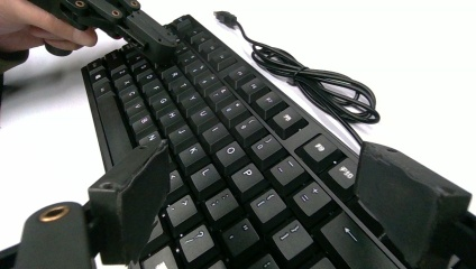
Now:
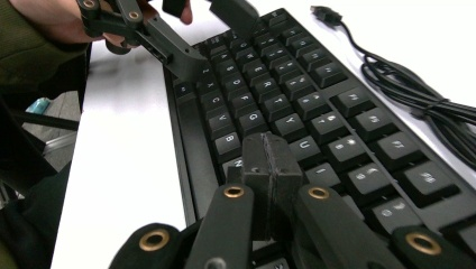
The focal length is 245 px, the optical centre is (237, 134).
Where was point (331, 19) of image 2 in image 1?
[229, 20]
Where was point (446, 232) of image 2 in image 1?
[298, 150]
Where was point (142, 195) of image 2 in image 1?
[69, 186]
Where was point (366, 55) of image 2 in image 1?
[254, 44]
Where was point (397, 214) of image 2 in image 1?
[267, 145]
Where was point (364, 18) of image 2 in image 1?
[256, 18]
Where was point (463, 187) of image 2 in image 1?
[309, 120]
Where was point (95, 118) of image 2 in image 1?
[15, 131]
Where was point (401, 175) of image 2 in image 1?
[271, 120]
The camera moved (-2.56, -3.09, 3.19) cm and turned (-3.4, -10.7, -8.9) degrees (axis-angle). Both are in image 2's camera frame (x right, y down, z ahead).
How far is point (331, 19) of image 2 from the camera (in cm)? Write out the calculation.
Match in image 1: (229, 20)
Lens distortion: small
Without the rotation = (229, 20) rotated by (3.4, 10.7, 8.9) degrees = (295, 3)
Shift in x = 295 - 331 = -36 px
Pixels from centre = 295 - 237 = 58 px
Depth = (focal length * move right - pixels from centre * move ahead) / shift = (245 * (-2.56) - 58 * 3.19) / (-36) = (-627.2 - 185.02) / (-36) = -812.22 / (-36) = 22.6 cm
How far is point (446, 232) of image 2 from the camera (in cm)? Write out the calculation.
Match in image 1: (298, 150)
Lens distortion: small
Without the rotation = (298, 150) rotated by (3.4, 10.7, 8.9) degrees = (347, 150)
Shift in x = 347 - 446 = -99 px
Pixels from centre = 347 - 237 = 110 px
Depth = (focal length * move right - pixels from centre * move ahead) / shift = (245 * (-2.56) - 110 * 3.19) / (-99) = (-627.2 - 350.9) / (-99) = -978.1 / (-99) = 9.9 cm
